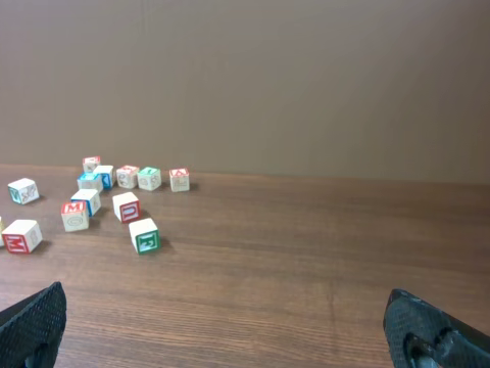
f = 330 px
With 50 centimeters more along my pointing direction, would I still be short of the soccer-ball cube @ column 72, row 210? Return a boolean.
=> False
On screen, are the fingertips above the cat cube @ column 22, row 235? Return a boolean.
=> False.
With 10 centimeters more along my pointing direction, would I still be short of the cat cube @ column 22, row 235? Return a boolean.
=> True
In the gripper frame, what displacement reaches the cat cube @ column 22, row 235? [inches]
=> Using the gripper's own axes, the move from the fingertips to the cat cube @ column 22, row 235 is 9.9 inches to the left, 6.1 inches down and 10.5 inches forward.
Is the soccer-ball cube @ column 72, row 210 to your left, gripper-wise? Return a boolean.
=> True
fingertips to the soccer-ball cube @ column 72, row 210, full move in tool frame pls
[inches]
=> It's 8.4 inches to the left, 6.0 inches down and 12.9 inches forward in the gripper's frame.
